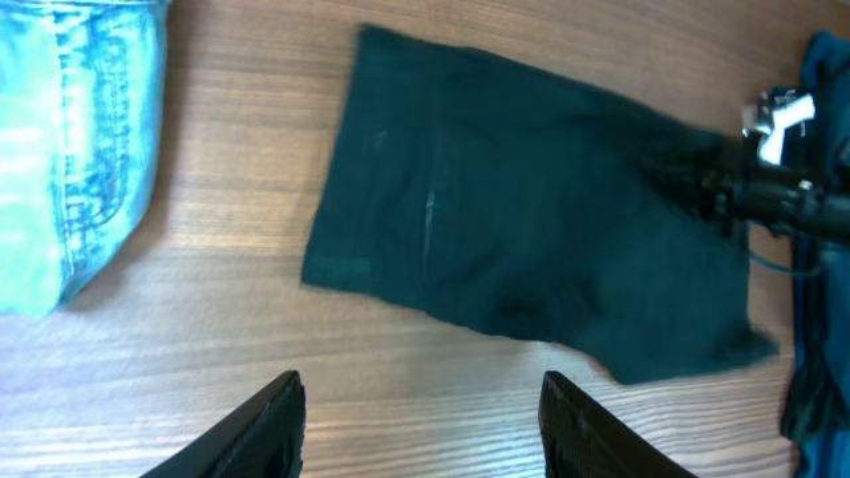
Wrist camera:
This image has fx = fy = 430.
[INFO] finger-to-cloth near (81, 47) gap: 31 cm
[INFO] axial distance tip to the black garment near (497, 223): 30 cm
[INFO] the black garment near (497, 223) left-right offset relative to the gripper: Right 7 cm
